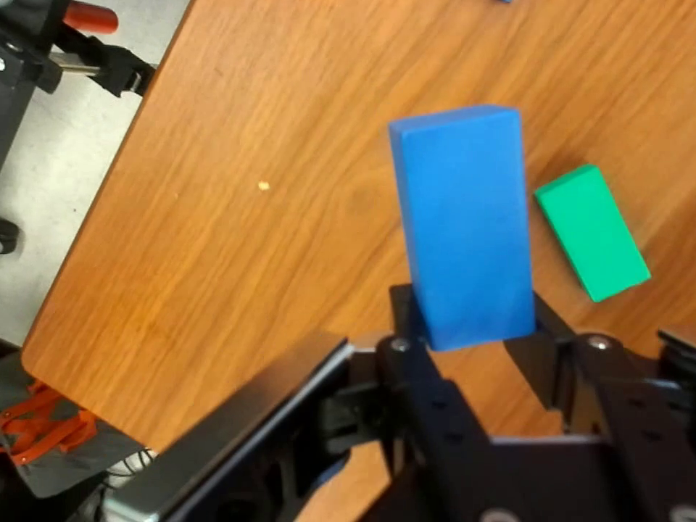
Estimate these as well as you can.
The longest visible dimension of the green block located at [593, 235] is 62 mm.
The distance between the lens and the table located at [278, 275] is 288 mm.
The range from the camera to the blue block located at [470, 225] is 138 mm.
